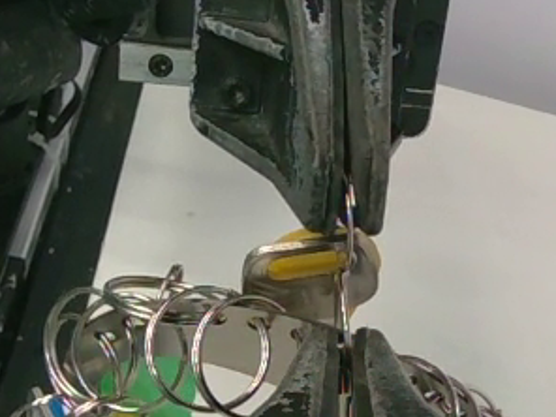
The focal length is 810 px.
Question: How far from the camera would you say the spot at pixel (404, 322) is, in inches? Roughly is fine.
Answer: Roughly 21 in from the viewpoint.

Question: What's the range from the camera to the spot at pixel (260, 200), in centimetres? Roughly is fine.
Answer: Around 58 cm.

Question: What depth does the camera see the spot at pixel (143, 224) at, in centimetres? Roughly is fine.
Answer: 54 cm, roughly.

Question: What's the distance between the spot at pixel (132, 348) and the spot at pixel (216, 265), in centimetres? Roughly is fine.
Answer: Looks like 36 cm.

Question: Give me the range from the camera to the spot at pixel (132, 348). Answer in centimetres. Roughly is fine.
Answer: About 16 cm from the camera.

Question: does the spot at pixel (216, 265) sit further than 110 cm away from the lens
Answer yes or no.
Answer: No.

